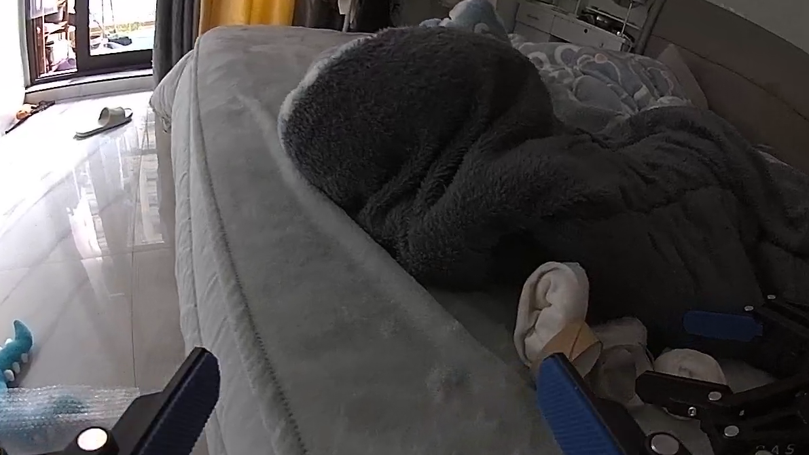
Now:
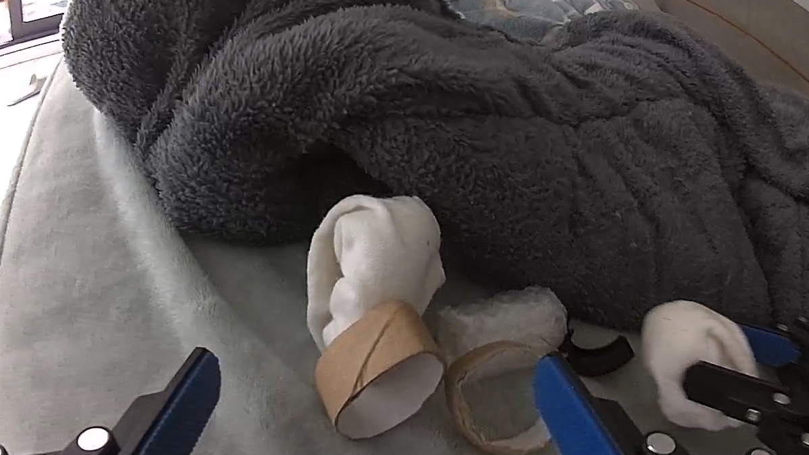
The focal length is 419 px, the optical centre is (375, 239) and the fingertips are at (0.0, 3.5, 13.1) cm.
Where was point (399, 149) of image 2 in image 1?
[571, 235]
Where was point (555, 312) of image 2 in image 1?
[640, 331]
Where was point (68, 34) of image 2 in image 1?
[303, 116]
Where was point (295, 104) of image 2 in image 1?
[523, 208]
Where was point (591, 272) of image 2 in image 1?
[659, 307]
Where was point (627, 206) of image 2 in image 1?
[679, 266]
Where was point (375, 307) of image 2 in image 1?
[571, 322]
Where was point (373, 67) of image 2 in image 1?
[566, 190]
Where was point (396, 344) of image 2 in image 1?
[583, 344]
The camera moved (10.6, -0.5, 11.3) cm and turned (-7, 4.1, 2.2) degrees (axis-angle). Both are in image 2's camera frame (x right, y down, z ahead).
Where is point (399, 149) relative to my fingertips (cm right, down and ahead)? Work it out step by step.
In image 1: (571, 235)
Lens distortion: too large to triangulate
Depth by eye ~ 16.0 cm
Right of the camera = (x - centre x) * depth / focal length = (399 - 375) * 16.0 / 419 = 0.9 cm
Down from the camera = (y - centre y) * depth / focal length = (149 - 239) * 16.0 / 419 = -3.4 cm
Offset = (right, down, depth) - fingertips = (0.9, -3.4, 16.0) - (0.0, 3.5, 13.1) = (0.9, -6.9, 2.9) cm
Is that point where the fingertips would close? no
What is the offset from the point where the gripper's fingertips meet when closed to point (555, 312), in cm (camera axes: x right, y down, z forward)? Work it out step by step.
In image 1: (640, 331)
Lens distortion: too large to triangulate
Depth by eye ~ 18.2 cm
Right of the camera ~ 8.4 cm
Down from the camera ~ 3.5 cm
Offset = (right, down, depth) - fingertips = (8.4, 3.5, 18.2) - (0.0, 3.5, 13.1) = (8.4, 0.0, 5.1) cm
Is that point where the fingertips would close? no
